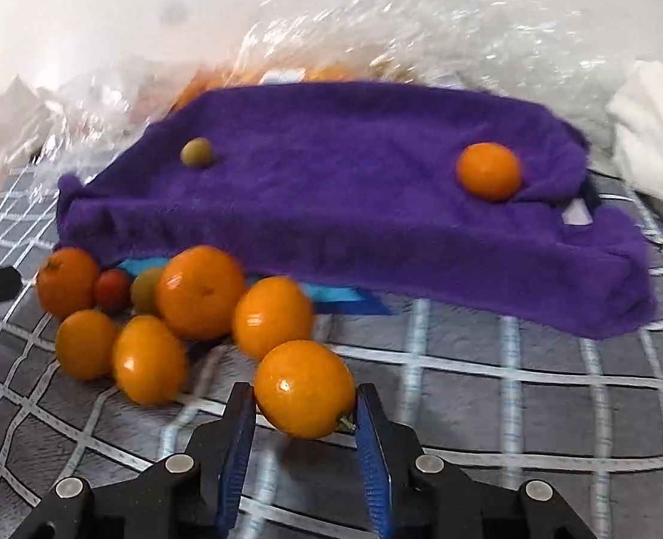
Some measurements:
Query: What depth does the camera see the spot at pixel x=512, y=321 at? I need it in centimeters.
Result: 15.5 centimeters, roughly.
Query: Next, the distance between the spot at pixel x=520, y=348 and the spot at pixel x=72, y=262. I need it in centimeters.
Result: They're about 22.9 centimeters apart.
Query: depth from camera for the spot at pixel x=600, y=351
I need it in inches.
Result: Somewhere near 5.4 inches.
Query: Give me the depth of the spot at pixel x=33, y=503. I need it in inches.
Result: That's 3.7 inches.
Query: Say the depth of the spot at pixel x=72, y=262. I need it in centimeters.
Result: 16.7 centimeters or so.
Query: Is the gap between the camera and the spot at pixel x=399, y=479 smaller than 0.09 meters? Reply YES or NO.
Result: YES
